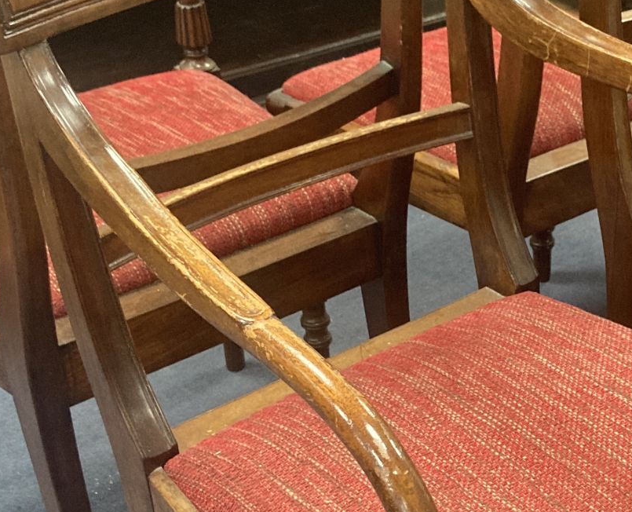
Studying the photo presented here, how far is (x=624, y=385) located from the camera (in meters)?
1.10

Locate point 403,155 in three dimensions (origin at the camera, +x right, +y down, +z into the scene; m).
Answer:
(0.09, -0.10, 1.32)

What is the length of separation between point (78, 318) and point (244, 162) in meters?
0.25

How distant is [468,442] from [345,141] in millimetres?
336

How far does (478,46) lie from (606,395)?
0.40 metres

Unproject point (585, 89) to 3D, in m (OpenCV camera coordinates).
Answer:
(0.29, -0.18, 1.33)

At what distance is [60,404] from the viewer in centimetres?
135

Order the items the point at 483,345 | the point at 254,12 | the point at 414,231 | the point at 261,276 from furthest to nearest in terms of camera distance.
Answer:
the point at 254,12 → the point at 414,231 → the point at 261,276 → the point at 483,345

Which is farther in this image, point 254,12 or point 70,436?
point 254,12

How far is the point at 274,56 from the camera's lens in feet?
9.46

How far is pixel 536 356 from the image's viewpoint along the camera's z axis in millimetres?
1156

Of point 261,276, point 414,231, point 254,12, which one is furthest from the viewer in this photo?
point 254,12

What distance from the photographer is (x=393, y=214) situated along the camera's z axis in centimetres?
147

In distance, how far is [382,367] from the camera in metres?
1.19

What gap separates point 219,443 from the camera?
1140 millimetres

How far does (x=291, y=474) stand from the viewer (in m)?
1.07

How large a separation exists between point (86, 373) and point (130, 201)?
13.0 inches

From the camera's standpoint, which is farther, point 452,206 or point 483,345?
point 452,206

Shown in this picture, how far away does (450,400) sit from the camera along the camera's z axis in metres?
1.11

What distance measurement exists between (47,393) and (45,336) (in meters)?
0.07

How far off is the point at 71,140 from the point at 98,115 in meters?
0.63

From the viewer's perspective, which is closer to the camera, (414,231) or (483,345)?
(483,345)

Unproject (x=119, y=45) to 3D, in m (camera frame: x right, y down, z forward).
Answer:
(-0.45, -0.48, 3.05)
